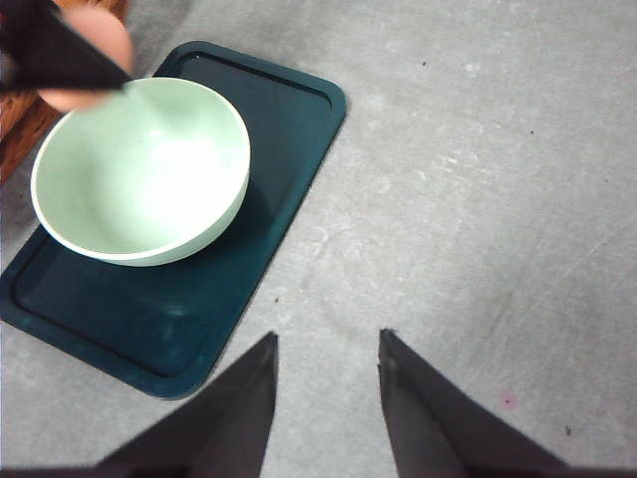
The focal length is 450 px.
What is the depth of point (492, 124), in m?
0.361
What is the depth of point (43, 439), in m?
0.274
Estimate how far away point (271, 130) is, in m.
0.360
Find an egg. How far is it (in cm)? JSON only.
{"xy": [96, 24], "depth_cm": 21.5}
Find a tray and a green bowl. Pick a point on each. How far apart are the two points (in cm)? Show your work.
Tray: at (153, 326), depth: about 29.8 cm
Green bowl: at (140, 176), depth: about 33.3 cm
Gap across the image: about 10.6 cm
Depth gap = 33.3 - 29.8 = 3.5 cm
Total distance = sqrt(gap across the image^2 + depth gap^2) = sqrt(10.6^2 + 3.5^2) = 11.2 cm
